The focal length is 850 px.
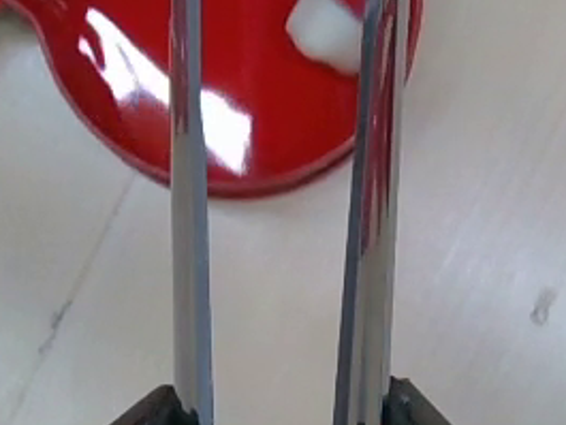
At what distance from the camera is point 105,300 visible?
276 millimetres

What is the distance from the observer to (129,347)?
0.275 meters

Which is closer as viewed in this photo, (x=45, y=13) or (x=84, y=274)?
(x=45, y=13)

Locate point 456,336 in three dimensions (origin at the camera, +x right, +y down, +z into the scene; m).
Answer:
(0.057, 0.041, 0.272)

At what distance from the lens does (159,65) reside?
276 millimetres

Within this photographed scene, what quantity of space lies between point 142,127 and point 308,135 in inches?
2.06

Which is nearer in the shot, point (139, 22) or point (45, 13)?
point (45, 13)

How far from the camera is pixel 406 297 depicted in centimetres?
27.3

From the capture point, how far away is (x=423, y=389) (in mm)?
272

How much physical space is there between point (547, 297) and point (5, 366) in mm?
179

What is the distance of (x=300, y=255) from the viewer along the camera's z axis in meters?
0.275

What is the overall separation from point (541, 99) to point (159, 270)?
0.444 ft

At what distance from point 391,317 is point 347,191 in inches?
1.71

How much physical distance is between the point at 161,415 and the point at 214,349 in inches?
5.96

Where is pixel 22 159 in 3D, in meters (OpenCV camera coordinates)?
(-0.084, -0.017, 0.278)

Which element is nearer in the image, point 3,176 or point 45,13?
point 45,13

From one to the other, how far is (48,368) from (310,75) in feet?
0.417

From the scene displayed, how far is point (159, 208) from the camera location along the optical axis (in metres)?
0.276

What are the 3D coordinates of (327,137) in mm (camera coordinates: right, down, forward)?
(14, -23, 268)

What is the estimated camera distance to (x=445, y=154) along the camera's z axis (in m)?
0.274

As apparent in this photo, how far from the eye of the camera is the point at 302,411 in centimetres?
27.3
